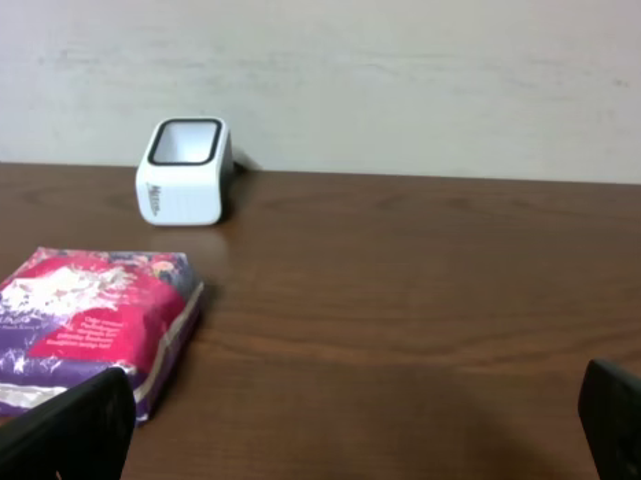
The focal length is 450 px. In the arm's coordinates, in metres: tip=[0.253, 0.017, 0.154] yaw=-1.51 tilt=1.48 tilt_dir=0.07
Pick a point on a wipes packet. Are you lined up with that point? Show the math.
Wipes packet: at (92, 310)
Spot straight below the gripper: below the picture
Gap right in the picture ≈ -0.160 m
Gap up in the picture ≈ 0.149 m
Picture right, in the arm's axes = (cos(yaw), sin(yaw)) = (cos(-1.51), sin(-1.51)) = (0.061, -0.998)
Picture up, in the arm's axes = (-sin(yaw), cos(yaw)) = (0.998, 0.061)
Move = gap right × picture right + gap up × picture up = -0.160 × (0.061, -0.998) + 0.149 × (0.998, 0.061) = (0.139, 0.169) m
Goal = tip + move = (0.253, 0.017) + (0.139, 0.169) = (0.392, 0.186) m
Length of the move = √(0.139² + 0.169²) = 0.219 m
Lined up (within 0.02 m)? 0.219 ≥ 0.02, so no
